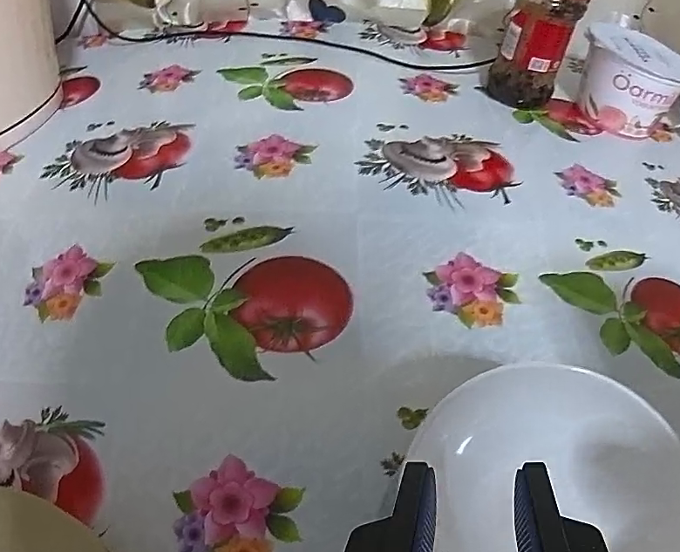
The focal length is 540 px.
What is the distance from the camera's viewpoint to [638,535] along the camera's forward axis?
0.15 m

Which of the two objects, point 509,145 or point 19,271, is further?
point 509,145

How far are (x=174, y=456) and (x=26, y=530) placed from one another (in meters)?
0.08

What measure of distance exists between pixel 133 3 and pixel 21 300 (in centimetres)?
37.6

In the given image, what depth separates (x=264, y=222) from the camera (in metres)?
0.33

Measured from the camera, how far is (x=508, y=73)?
45.0 cm

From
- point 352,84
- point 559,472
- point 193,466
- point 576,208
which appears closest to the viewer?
point 559,472

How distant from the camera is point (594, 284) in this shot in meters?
0.32

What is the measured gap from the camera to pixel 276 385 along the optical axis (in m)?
0.26

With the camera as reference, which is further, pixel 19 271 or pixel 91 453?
pixel 19 271

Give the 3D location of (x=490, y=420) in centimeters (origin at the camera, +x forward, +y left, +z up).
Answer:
(17.5, -5.1, -5.0)

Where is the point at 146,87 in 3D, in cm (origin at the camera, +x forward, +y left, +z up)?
(45.6, 18.6, 17.4)

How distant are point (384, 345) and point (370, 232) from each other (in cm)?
8.5

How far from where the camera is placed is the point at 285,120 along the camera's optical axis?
417mm

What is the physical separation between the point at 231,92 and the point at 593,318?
0.35m

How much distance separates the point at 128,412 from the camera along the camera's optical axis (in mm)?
243

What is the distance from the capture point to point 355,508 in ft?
0.71

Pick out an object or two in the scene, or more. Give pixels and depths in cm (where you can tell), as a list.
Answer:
- large white bowl [586,482]: 16.6 cm
- power cord [317,37]
- yogurt tub [635,80]: 41.2 cm
- red-lidded jar [544,37]: 41.1 cm
